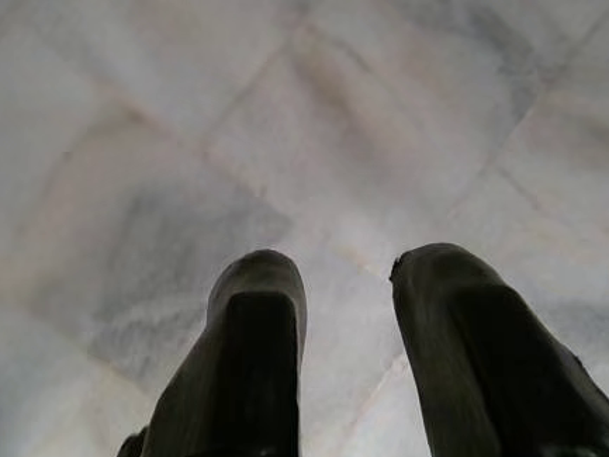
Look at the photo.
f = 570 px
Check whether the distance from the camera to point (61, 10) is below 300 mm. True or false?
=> False
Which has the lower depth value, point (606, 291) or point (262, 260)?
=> For point (606, 291) versus point (262, 260), closer to the camera is point (262, 260).
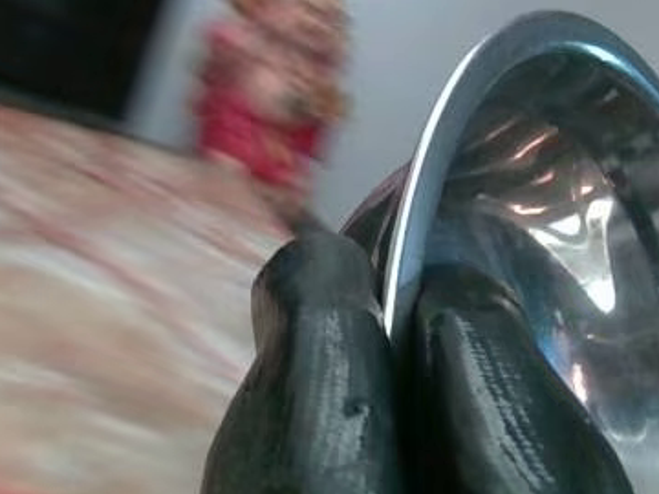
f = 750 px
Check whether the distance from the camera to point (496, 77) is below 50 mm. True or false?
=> False
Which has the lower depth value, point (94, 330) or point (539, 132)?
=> For point (94, 330) versus point (539, 132), closer to the camera is point (539, 132).
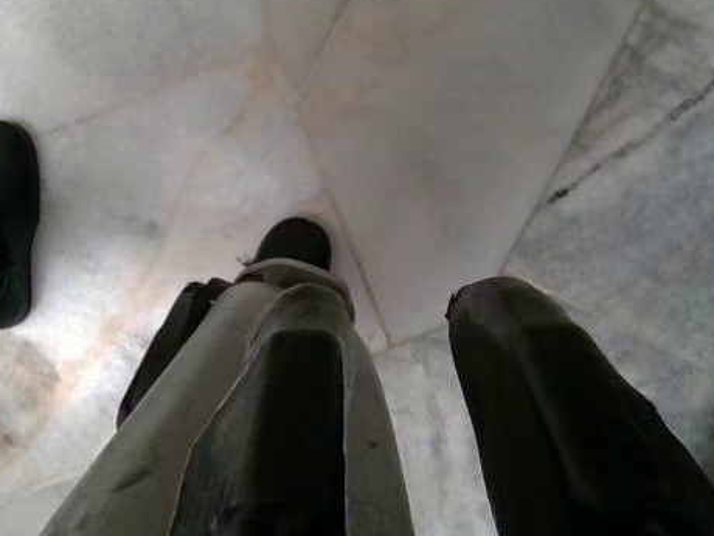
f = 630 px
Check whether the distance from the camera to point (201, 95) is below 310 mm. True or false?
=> False
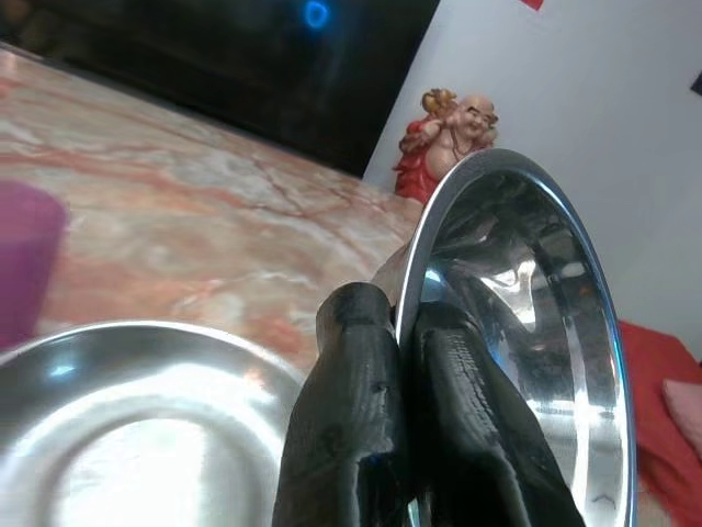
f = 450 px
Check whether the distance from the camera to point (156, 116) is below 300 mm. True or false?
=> False
